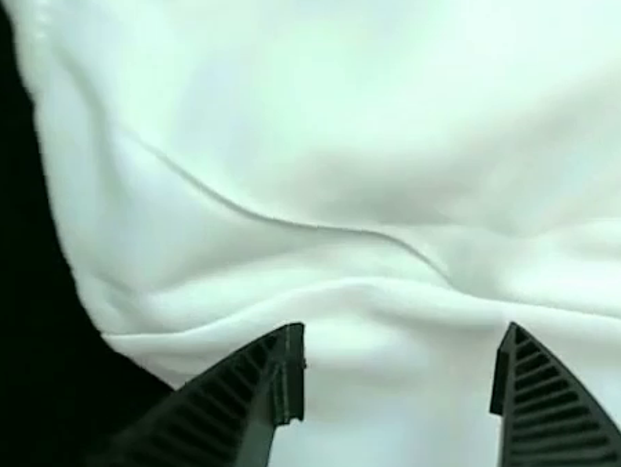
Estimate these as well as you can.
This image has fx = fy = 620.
### What is the distance between the white shirt at (402, 119) and the point at (559, 437), measured point to point?
92mm.

### Tell me how far into the scene the white shirt at (402, 119) sits, measured from the camera.
159mm.

### how far away is the point at (548, 411) from the camera in this shot
96mm.

### Is the camera closer to the point at (522, 387) than to the point at (436, 120)?
Yep.

### Next: the point at (255, 214) or the point at (559, 437), which is closer to the camera?
The point at (559, 437).

### Who is nearer to the camera, the point at (388, 108) or the point at (13, 340)?
The point at (388, 108).

